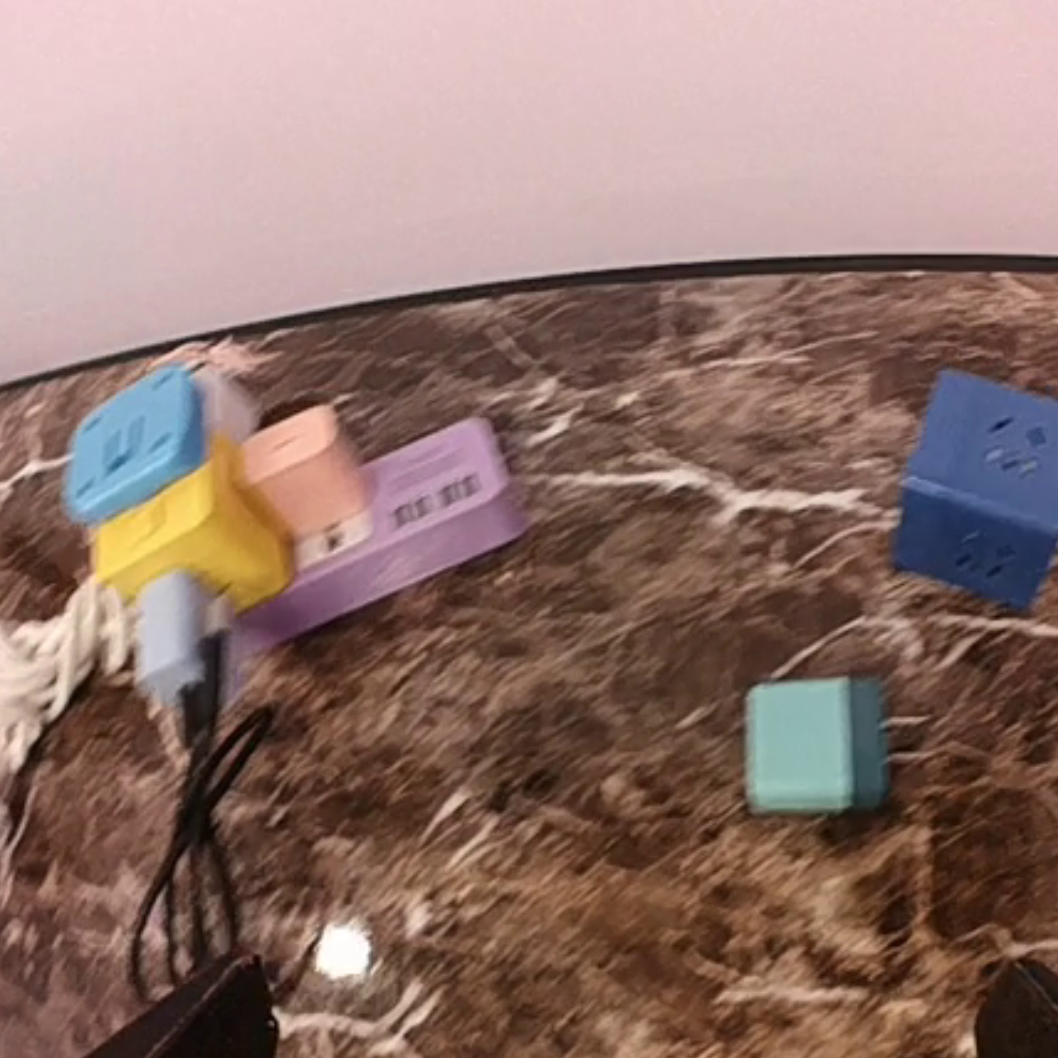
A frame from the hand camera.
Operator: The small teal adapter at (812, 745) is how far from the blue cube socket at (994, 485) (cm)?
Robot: I get 10.7 centimetres.
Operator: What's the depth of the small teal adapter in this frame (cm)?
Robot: Roughly 27.0 centimetres.
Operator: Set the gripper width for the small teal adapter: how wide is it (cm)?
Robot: Best guess: 4.7 centimetres.
